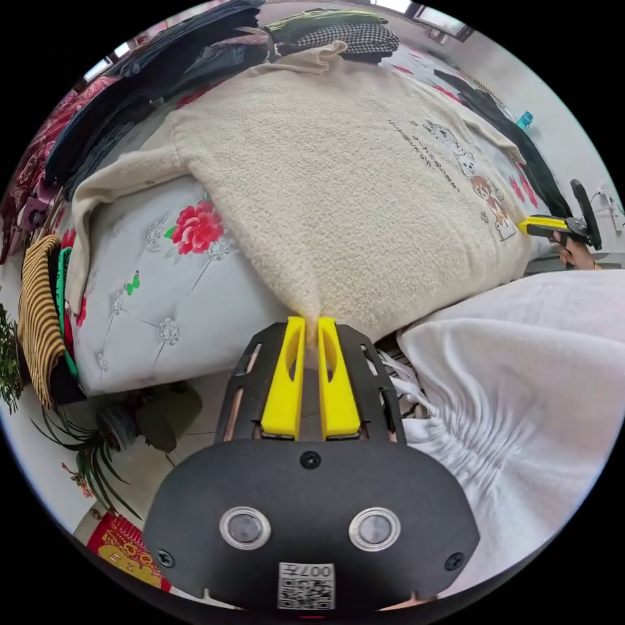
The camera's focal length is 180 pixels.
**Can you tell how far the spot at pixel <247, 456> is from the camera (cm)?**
approx. 4.6cm

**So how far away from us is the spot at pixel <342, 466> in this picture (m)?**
approx. 0.045m

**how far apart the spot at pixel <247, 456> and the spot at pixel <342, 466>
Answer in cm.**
approx. 3.0cm

